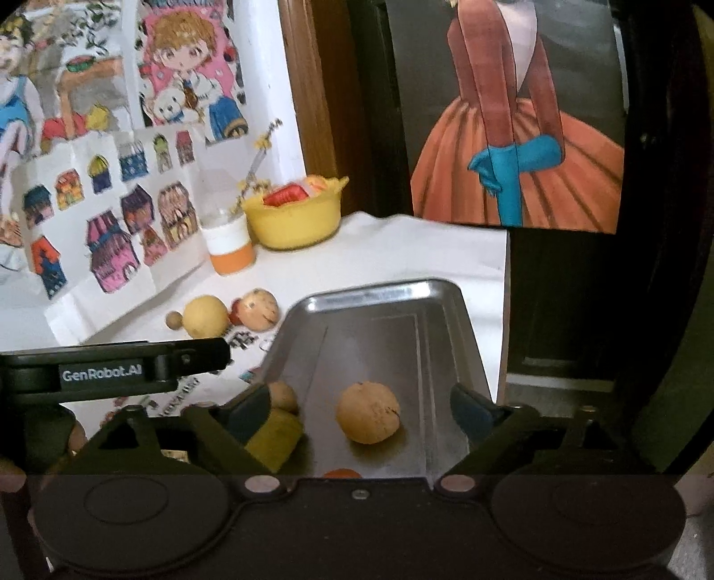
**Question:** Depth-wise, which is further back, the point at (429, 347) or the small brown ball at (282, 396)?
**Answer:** point at (429, 347)

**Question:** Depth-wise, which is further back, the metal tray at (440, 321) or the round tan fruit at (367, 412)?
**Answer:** metal tray

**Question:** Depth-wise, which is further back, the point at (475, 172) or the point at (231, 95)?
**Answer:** point at (475, 172)

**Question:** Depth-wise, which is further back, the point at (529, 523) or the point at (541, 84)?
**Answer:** point at (541, 84)

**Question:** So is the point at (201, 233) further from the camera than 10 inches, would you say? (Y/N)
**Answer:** Y

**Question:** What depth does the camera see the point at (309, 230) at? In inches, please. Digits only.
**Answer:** 22.8

